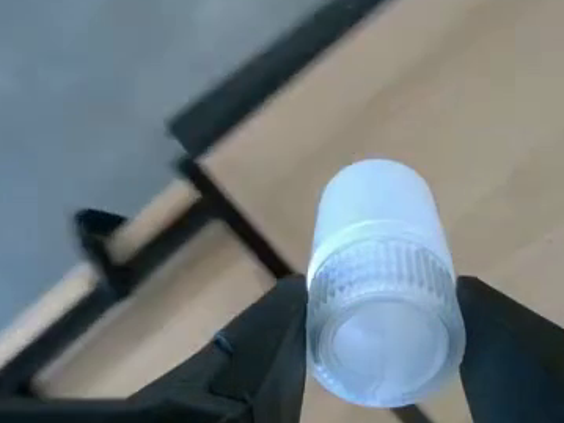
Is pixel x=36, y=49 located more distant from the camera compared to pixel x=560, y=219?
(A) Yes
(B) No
A

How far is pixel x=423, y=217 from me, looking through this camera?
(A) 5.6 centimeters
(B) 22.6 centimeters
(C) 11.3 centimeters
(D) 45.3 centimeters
C

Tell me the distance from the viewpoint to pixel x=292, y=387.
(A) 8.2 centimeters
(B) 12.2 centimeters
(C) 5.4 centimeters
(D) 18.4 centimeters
A

